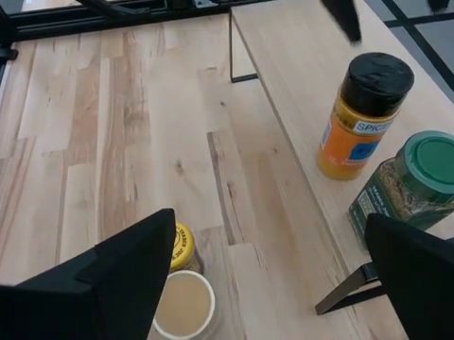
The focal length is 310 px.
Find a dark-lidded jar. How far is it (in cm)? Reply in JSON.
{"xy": [419, 184], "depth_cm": 17.7}
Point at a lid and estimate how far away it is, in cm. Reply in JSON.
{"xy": [438, 164], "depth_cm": 17.7}
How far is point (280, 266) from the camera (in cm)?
39.5
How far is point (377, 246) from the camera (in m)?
0.099
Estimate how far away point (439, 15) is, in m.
1.915
